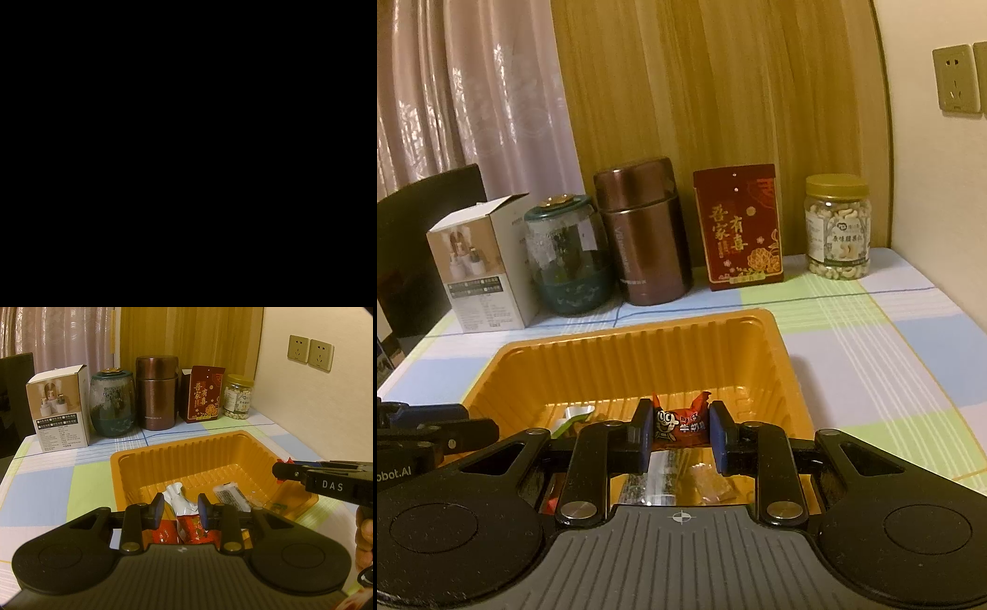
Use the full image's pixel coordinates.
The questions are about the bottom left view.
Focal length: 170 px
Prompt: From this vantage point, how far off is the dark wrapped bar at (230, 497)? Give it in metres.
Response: about 0.257 metres

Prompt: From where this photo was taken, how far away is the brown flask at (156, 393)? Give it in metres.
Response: about 0.408 metres

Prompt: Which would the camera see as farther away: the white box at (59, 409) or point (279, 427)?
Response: point (279, 427)

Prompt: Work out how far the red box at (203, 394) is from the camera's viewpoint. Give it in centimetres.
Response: about 46.4 centimetres

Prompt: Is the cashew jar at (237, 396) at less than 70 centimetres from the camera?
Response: yes

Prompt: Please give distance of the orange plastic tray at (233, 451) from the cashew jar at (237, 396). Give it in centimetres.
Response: about 24.9 centimetres

